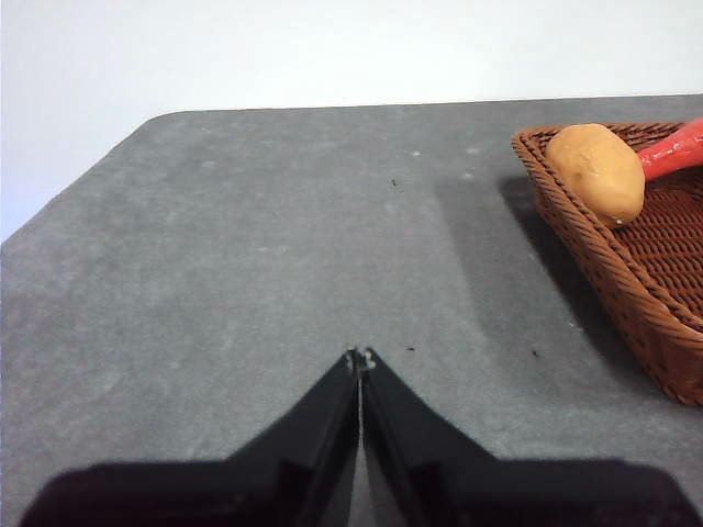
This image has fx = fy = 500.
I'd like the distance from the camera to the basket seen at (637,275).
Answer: Approximately 9.8 inches.
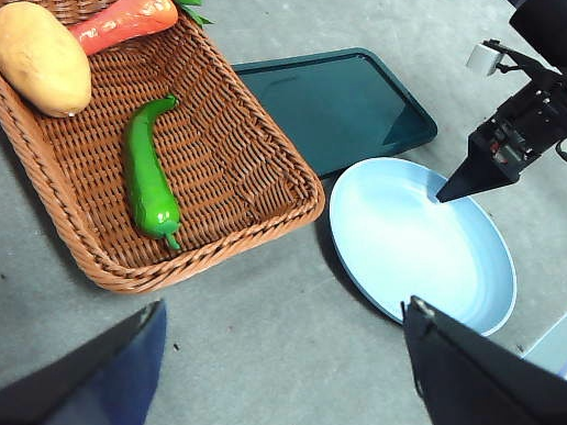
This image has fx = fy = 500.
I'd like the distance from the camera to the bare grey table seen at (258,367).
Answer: Approximately 14.2 inches.
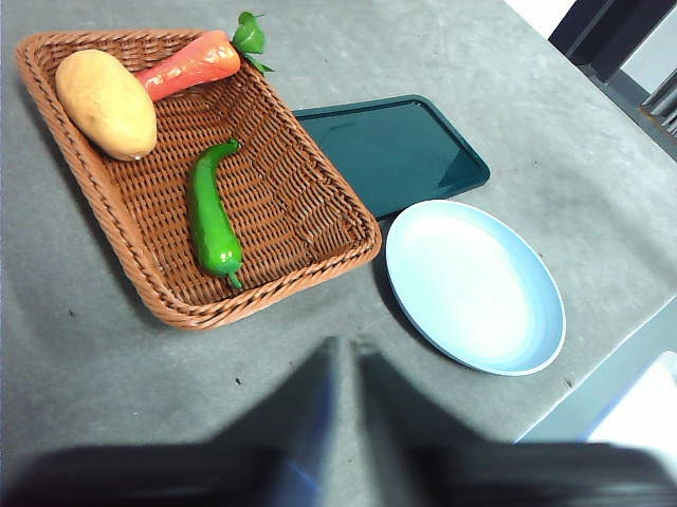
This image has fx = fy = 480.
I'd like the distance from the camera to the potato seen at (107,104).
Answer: Approximately 14.2 inches.
